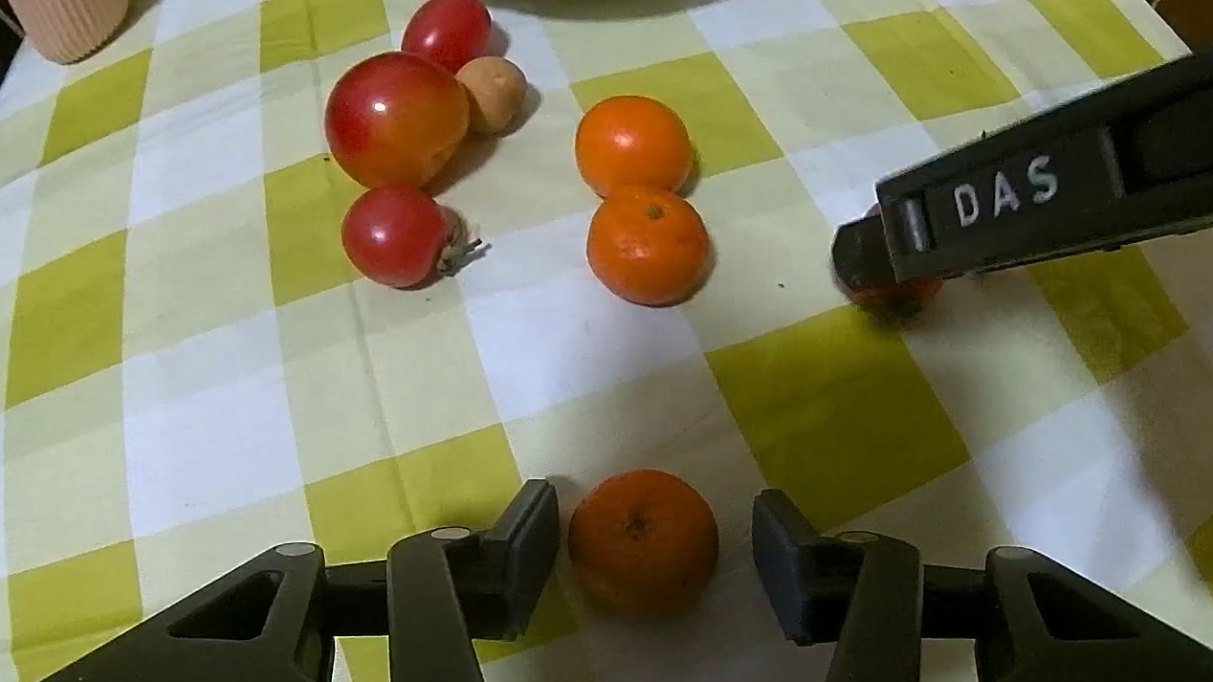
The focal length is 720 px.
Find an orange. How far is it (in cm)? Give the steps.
Pixel: (642, 538)
Opposite edges: (568, 543), (717, 543)
Size in the image = 717 − 568 = 149 px
Actual size ≈ 3.1 cm
Depth = focal length × actual size ÷ size in the image = 720 × 3.1 ÷ 149 = 15.0 cm
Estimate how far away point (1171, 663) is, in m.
0.058
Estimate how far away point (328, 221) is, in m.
0.204
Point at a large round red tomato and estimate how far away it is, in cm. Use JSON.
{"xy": [451, 28], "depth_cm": 21.8}
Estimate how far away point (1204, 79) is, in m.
0.062
